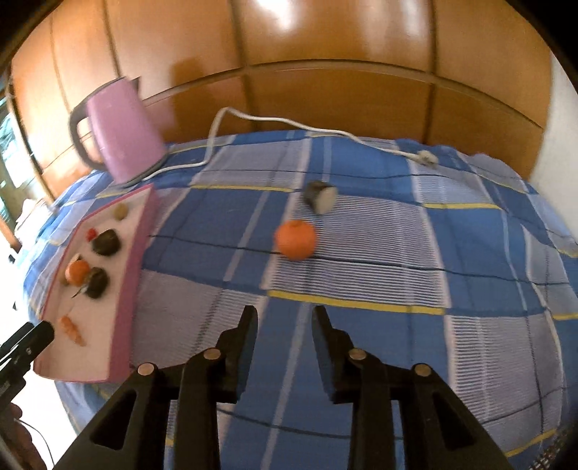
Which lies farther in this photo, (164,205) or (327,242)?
(164,205)

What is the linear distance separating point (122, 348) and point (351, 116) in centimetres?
52.7

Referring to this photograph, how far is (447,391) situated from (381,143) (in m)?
0.440

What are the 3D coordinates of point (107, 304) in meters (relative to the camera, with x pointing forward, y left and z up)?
(0.195, 0.207, -0.061)

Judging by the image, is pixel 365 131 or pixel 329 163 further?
pixel 365 131

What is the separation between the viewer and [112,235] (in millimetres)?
242

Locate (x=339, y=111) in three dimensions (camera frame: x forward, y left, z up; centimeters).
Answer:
(38.6, -11.4, 29.4)

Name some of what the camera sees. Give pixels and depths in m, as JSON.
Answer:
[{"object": "plug", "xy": [426, 158], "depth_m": 0.295}]

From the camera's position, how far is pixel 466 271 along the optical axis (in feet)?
0.597

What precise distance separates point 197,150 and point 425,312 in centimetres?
50.0

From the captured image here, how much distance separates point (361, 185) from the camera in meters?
0.290

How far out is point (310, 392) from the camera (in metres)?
0.136

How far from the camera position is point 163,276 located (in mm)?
219

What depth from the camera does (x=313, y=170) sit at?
32.2 cm

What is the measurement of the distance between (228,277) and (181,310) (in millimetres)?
57

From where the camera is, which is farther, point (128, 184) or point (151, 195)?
point (128, 184)

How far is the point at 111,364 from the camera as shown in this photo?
0.122m

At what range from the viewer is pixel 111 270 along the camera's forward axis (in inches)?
8.99
